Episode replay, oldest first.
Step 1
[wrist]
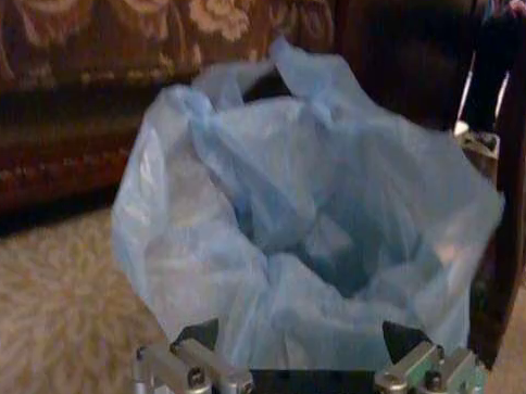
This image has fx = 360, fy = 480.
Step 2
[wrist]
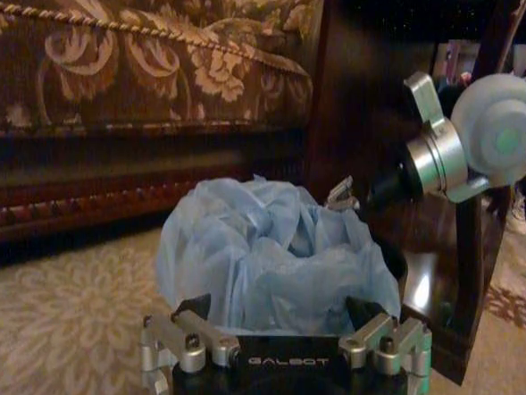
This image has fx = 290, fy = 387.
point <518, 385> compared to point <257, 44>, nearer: Point <518, 385>
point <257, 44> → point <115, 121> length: 73.3 centimeters
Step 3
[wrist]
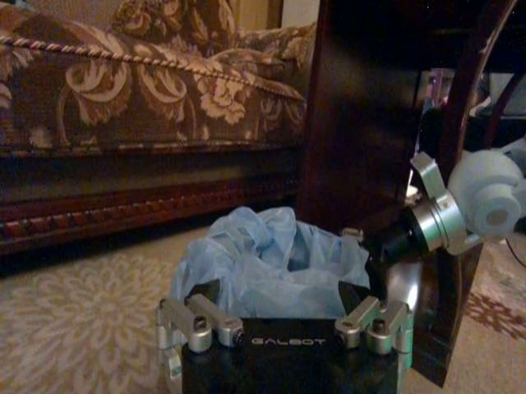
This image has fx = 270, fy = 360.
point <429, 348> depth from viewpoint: 58.5 centimeters
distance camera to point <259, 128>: 100.9 centimeters
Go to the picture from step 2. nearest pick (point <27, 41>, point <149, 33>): Point <27, 41>
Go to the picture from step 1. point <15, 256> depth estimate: 71.1 centimeters
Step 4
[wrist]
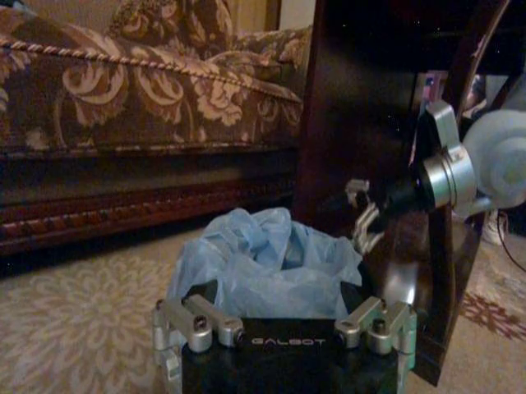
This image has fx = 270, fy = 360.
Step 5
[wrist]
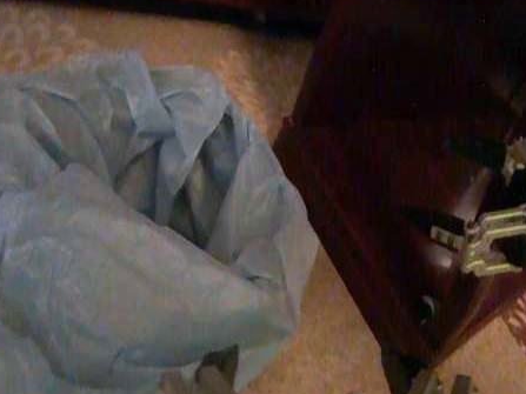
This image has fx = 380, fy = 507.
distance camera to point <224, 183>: 38.5 centimeters
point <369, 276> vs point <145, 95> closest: Point <145, 95>
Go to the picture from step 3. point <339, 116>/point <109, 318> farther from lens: Point <339, 116>
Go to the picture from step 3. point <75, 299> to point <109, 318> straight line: 10.6 centimeters
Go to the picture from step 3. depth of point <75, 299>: 62.9 centimeters
